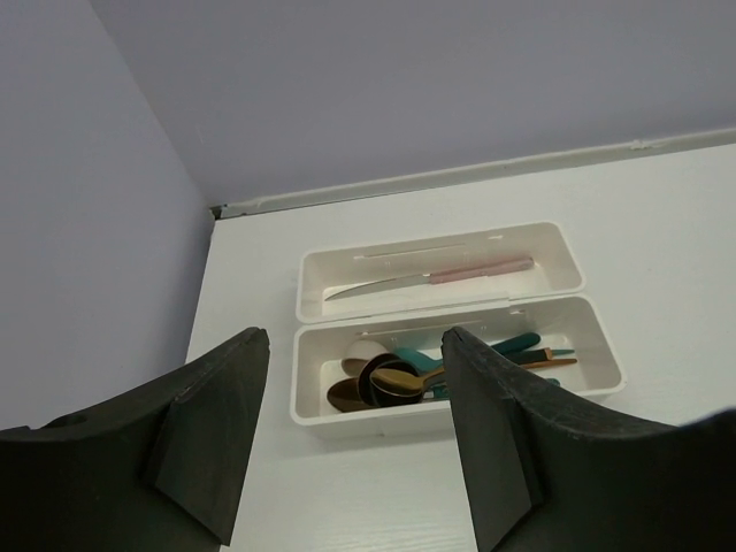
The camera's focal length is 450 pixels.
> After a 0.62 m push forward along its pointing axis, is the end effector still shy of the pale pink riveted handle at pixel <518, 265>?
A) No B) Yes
A) No
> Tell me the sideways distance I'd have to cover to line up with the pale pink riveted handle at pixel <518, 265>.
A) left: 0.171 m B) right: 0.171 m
B) right: 0.171 m
